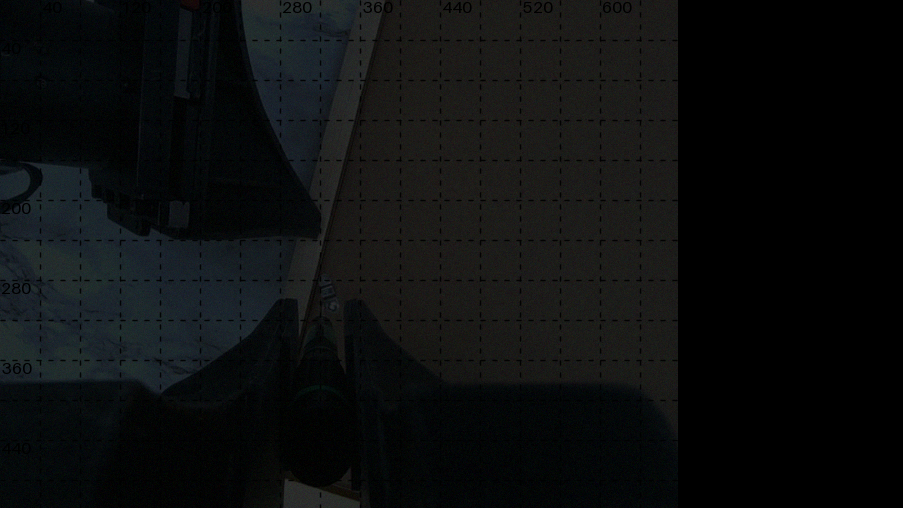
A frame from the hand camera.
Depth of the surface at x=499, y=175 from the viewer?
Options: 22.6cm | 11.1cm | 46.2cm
22.6cm
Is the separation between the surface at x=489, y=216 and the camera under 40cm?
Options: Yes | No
Yes
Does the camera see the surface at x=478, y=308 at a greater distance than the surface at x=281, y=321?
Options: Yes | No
Yes
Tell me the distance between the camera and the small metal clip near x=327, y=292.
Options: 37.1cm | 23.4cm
23.4cm
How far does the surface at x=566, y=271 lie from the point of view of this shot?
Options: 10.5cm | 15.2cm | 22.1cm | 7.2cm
22.1cm
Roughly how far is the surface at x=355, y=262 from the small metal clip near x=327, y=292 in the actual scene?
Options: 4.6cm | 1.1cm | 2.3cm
2.3cm
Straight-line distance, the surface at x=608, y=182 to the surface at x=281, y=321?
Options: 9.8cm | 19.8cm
19.8cm
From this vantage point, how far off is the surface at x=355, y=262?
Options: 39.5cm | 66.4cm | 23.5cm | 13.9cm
23.5cm
